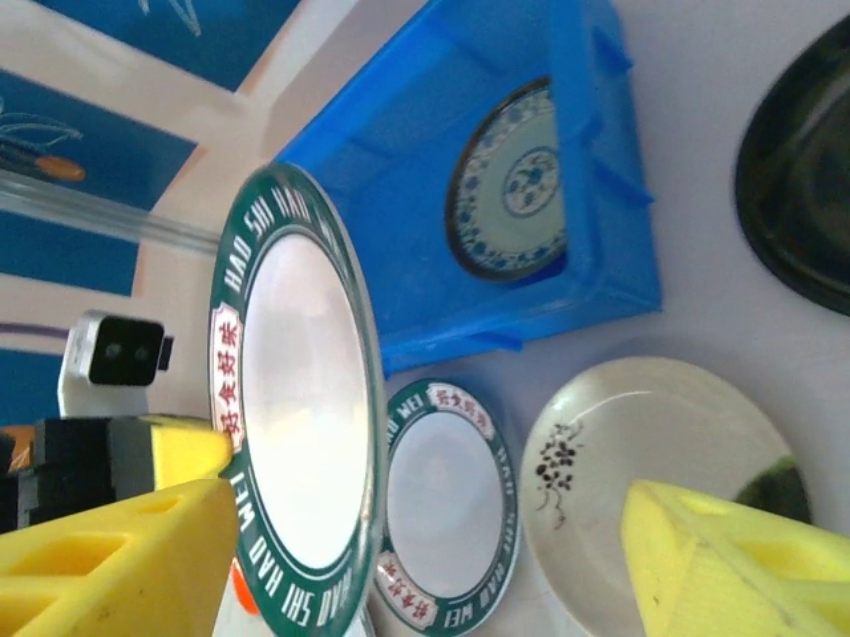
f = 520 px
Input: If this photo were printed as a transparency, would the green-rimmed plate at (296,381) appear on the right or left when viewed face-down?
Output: Right.
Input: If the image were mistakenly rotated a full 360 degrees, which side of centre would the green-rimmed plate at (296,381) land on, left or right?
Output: Left.
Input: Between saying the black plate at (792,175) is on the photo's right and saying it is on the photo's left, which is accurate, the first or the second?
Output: The first.
